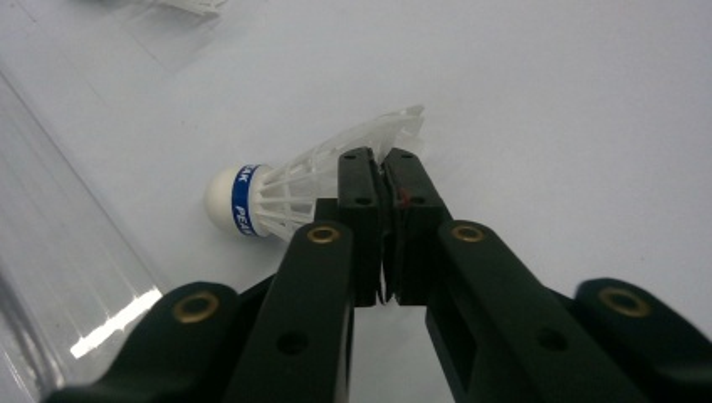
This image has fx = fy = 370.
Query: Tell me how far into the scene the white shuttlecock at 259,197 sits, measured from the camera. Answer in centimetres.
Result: The white shuttlecock at 259,197 sits about 11.8 cm away.
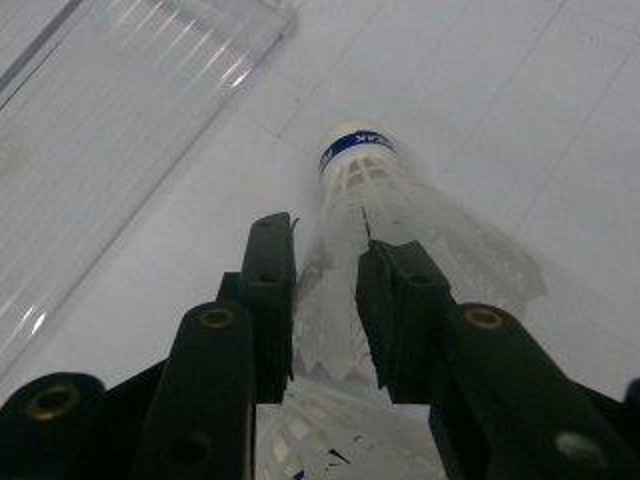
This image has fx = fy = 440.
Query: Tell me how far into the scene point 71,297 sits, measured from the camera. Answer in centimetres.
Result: Point 71,297 sits about 16.0 cm away.
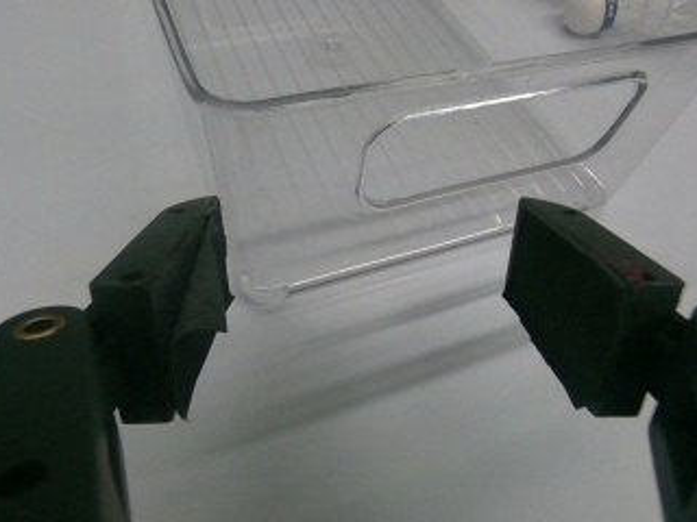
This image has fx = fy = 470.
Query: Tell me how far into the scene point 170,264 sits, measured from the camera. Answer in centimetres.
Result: Point 170,264 sits about 7.9 cm away.
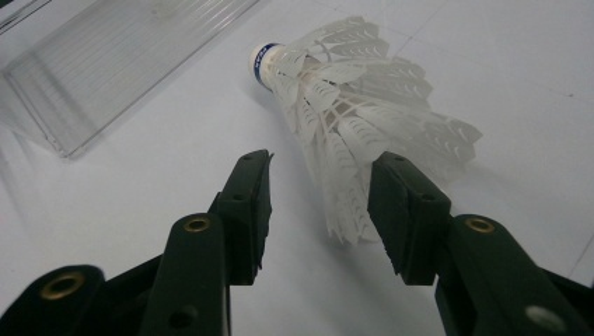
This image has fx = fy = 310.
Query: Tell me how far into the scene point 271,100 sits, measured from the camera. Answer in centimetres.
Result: Point 271,100 sits about 18.7 cm away.
